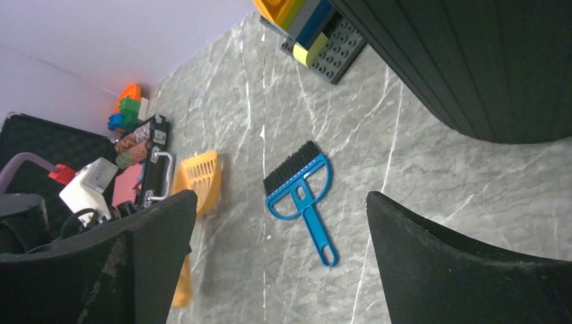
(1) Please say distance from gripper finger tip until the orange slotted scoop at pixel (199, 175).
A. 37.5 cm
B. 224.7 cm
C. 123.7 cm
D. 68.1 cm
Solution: A
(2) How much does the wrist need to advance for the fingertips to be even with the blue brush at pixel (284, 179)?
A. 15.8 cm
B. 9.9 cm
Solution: A
